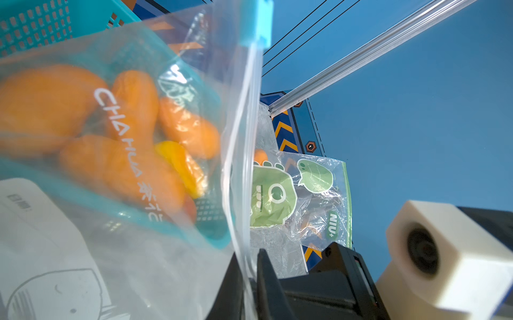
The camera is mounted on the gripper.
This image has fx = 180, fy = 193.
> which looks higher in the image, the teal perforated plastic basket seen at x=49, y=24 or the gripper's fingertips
the teal perforated plastic basket seen at x=49, y=24
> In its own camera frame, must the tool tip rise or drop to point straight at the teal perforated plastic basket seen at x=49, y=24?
up
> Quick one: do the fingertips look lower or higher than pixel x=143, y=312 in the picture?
higher
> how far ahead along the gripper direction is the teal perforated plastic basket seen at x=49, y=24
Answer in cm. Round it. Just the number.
22
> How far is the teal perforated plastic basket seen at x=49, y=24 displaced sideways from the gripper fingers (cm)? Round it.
left by 26
